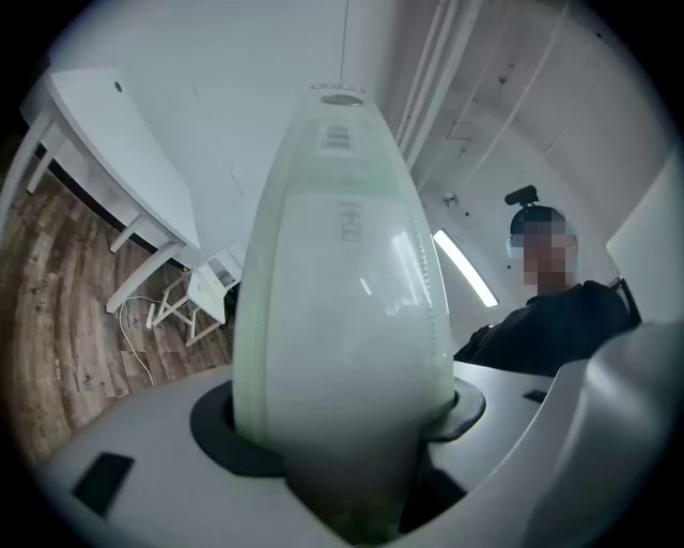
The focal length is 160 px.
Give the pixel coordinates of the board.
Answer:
(342,321)

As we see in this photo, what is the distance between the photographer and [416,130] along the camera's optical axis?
116.7 centimetres

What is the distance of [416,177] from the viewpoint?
2058mm

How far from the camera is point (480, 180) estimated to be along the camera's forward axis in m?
1.661

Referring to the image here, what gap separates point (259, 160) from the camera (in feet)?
3.589

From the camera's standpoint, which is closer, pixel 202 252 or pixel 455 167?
pixel 202 252

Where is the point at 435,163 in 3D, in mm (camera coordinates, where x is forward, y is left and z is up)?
(1667, -1186, 1423)

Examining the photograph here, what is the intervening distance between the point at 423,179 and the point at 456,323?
252.3cm

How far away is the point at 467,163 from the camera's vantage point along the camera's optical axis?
5.483ft

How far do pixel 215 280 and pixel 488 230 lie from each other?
11.183ft

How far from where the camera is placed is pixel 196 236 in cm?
61.4

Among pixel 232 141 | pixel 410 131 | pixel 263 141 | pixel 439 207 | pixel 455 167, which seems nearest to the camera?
pixel 232 141

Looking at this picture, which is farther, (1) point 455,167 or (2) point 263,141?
(1) point 455,167

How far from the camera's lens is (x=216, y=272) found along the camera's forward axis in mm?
1808

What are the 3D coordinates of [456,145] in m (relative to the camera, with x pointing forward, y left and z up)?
(1.591, -1.568, 1.778)

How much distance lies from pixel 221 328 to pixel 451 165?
3773mm

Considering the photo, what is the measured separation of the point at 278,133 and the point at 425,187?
2.371 meters

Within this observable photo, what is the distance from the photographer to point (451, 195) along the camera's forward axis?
1.433 m
